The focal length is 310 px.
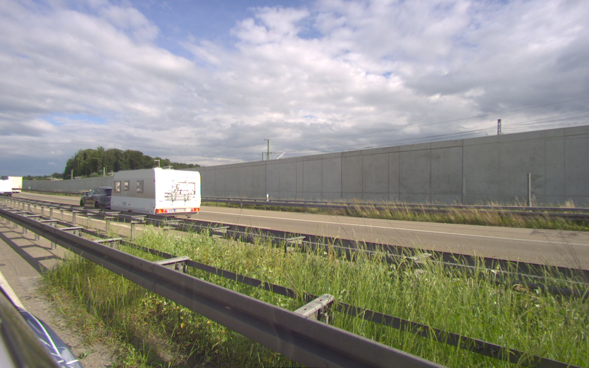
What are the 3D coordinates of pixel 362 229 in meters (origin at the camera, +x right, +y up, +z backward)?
(2.93, -1.86, -12.45)

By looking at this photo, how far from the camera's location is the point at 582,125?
17627mm

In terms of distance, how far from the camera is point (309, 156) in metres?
30.8

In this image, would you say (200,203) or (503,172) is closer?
(200,203)

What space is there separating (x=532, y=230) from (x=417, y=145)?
469 inches

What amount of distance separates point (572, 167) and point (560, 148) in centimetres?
123

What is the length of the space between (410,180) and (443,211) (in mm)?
7303

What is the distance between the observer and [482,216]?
1555 centimetres

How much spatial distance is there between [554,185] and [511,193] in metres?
2.18

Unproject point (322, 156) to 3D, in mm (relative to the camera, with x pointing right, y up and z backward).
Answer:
(3136, 2474, -29584)

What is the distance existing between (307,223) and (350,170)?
13988 mm

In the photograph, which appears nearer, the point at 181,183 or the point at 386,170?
the point at 181,183

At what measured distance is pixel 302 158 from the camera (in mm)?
31328

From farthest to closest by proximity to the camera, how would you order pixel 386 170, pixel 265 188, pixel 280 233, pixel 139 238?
pixel 265 188 > pixel 386 170 > pixel 280 233 > pixel 139 238

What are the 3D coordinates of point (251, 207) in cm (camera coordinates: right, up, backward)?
(-361, -224, -2895)

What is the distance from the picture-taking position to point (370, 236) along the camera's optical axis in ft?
33.9

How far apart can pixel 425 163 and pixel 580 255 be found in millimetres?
16705

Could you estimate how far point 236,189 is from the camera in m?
12.5

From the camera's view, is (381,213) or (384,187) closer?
(381,213)

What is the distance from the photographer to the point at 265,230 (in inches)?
467

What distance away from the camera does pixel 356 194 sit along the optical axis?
89.1ft

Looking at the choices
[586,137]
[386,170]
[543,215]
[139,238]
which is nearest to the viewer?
[139,238]

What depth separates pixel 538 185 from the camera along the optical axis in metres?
18.9
